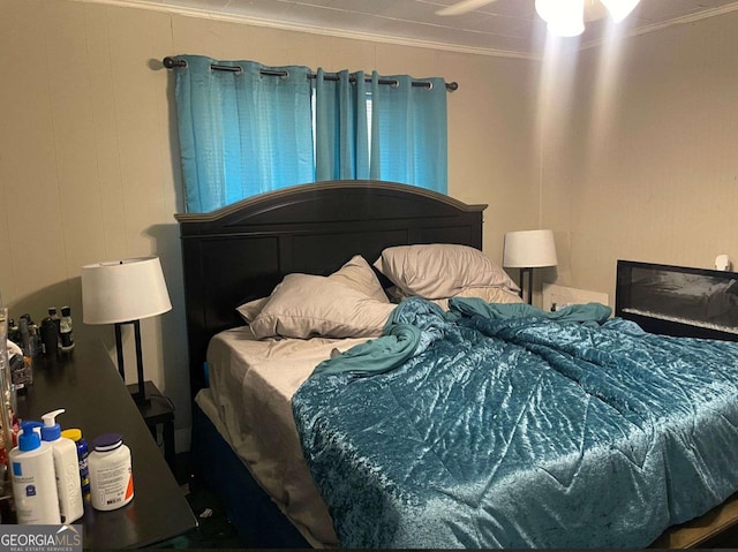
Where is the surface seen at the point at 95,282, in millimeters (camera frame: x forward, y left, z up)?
(2266, 1102, -28)

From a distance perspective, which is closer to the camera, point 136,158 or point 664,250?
point 136,158

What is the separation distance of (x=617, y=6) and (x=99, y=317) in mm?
2207

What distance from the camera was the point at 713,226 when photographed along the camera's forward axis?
3.16m

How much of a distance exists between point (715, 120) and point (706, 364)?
68.7 inches

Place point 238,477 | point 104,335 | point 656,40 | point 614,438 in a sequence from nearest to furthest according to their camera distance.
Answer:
point 614,438, point 238,477, point 104,335, point 656,40

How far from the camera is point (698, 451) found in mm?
1687

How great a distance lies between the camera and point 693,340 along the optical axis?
92.0 inches

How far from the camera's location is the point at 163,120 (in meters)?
2.81

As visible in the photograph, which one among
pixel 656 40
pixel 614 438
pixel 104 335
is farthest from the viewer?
pixel 656 40

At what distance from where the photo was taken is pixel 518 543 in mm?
1323

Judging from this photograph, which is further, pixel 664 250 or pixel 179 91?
pixel 664 250

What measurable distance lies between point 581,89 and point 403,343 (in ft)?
8.46

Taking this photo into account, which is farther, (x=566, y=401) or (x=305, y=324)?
(x=305, y=324)

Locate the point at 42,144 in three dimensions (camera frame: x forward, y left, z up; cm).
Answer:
(256, 149, 60)

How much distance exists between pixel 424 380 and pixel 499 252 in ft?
7.33

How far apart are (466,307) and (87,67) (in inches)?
84.1

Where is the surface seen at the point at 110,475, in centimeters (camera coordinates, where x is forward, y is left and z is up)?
(100, 46, -36)

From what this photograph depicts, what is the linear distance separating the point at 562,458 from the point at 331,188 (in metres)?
2.03

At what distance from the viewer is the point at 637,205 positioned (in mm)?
3543

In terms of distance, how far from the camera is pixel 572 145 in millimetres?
3906

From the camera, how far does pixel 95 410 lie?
57.8 inches

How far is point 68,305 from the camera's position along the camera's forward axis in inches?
104
